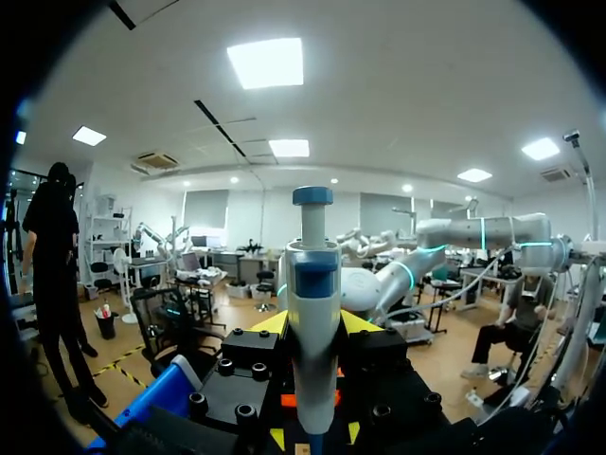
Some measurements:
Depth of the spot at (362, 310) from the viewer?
about 0.36 m

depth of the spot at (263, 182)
about 4.69 m

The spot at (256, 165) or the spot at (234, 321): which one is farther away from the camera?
the spot at (256, 165)

